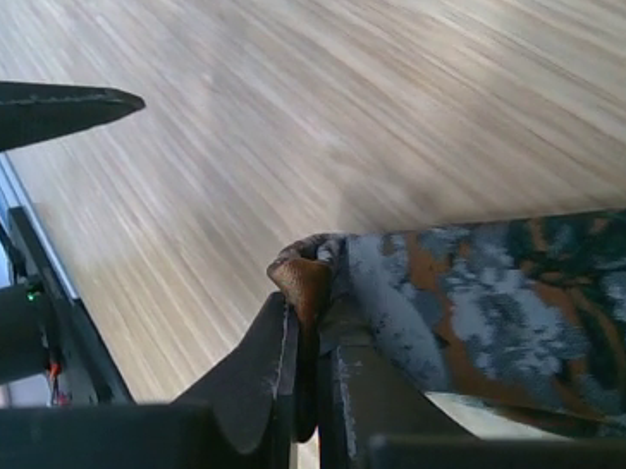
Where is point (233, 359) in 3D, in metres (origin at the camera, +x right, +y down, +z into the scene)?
(-0.012, 0.019, 0.103)

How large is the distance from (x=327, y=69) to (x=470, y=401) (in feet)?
0.268

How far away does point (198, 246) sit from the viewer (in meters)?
0.241

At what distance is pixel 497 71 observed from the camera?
0.116m

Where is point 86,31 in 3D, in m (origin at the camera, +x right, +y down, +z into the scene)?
(-0.101, -0.090, 0.300)

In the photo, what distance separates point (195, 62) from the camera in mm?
215

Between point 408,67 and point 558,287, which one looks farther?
point 408,67

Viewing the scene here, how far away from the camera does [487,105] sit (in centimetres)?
12.0

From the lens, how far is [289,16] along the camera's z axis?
0.544ft

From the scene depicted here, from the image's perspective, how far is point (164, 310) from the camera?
11.32 inches

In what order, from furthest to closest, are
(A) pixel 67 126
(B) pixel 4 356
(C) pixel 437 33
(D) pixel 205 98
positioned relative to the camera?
1. (B) pixel 4 356
2. (D) pixel 205 98
3. (A) pixel 67 126
4. (C) pixel 437 33

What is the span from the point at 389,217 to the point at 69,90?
3.09 inches

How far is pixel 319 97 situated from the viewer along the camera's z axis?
0.532 feet

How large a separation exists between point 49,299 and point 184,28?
0.274 metres

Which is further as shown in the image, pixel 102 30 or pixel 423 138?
pixel 102 30

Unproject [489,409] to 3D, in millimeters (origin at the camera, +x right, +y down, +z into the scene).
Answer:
(31, 31, 118)

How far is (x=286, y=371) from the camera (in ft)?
0.326

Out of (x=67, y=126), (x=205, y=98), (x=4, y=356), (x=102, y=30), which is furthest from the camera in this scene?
(x=4, y=356)

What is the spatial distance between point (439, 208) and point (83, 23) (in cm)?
22.8

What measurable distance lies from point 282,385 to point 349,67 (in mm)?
82

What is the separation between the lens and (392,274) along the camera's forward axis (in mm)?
132

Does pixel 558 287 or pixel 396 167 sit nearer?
pixel 558 287

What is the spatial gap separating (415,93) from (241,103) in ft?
0.242
